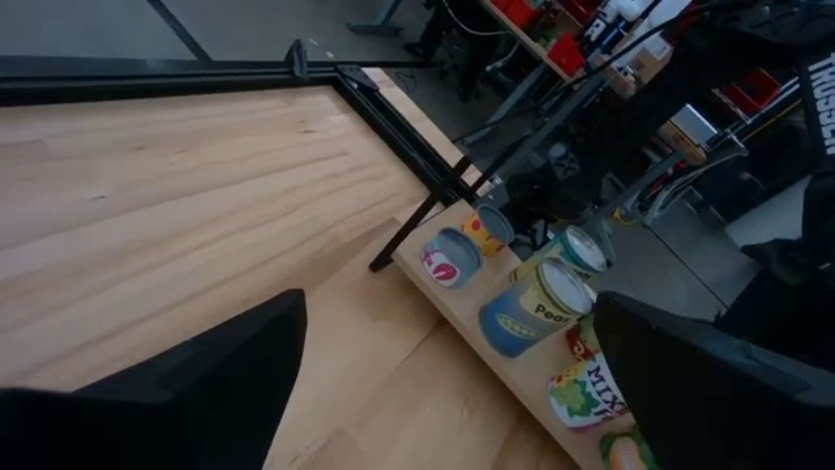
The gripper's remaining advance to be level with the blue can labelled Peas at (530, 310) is 27.3 cm.
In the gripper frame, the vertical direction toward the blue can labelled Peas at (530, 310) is down.
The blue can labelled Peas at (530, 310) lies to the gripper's right.
